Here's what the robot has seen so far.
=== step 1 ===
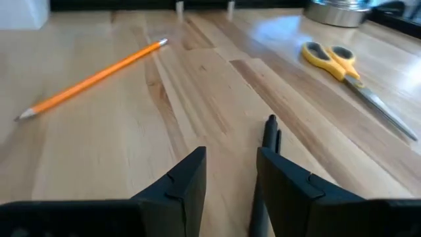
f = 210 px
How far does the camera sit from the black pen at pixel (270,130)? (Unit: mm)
169 millimeters
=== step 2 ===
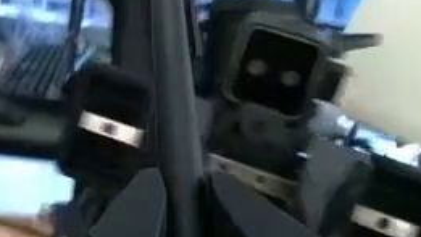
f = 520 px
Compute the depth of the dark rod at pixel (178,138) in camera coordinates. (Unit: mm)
116 millimeters
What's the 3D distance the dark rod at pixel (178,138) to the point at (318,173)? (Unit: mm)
170 millimeters
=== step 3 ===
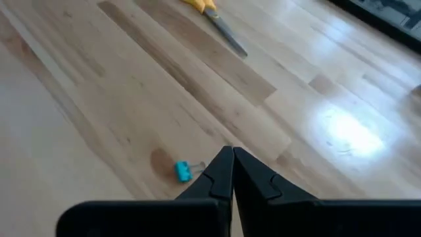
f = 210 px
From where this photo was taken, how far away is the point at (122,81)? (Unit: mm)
202 millimeters
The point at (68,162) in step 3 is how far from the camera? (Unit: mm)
149 millimeters
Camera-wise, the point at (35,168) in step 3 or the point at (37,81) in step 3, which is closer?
the point at (35,168) in step 3
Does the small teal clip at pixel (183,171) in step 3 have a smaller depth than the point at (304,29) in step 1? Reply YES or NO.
YES
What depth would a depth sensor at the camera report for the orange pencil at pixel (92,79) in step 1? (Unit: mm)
205 millimeters
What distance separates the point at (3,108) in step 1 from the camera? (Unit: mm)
168 millimeters
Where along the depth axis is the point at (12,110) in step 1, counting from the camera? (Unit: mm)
168 millimeters
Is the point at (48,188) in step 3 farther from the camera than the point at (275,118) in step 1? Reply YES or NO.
NO
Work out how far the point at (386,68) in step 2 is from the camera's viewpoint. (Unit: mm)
447 millimeters
